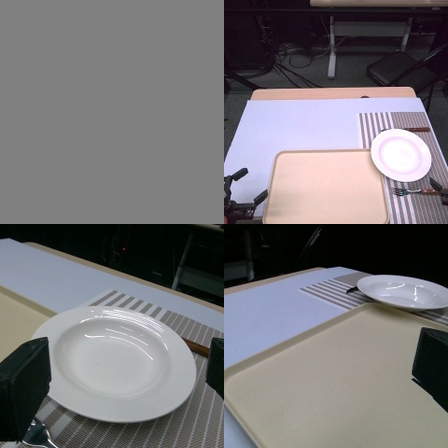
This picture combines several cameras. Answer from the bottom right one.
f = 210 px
> The spot at (413, 317) or the plate @ (406, 291), which one's closer?
The spot at (413, 317)
> The spot at (335, 338) or the spot at (348, 277), which one's closer?
The spot at (335, 338)
> The spot at (360, 319) or the spot at (308, 294), which one's closer?
The spot at (360, 319)
